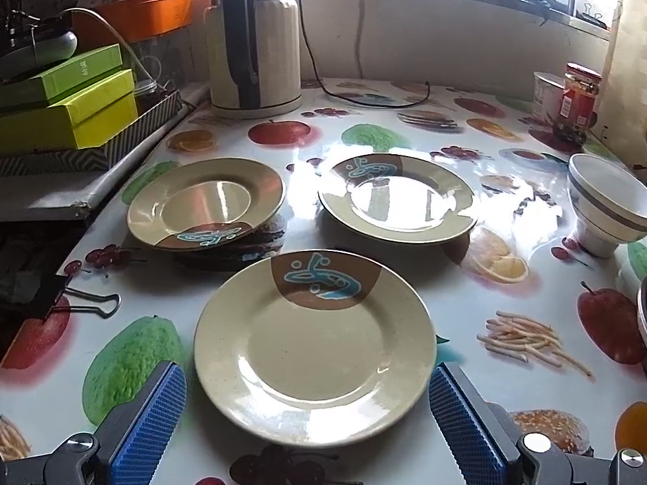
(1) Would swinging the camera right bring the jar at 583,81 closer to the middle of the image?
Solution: yes
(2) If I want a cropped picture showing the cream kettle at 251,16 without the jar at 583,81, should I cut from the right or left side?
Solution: right
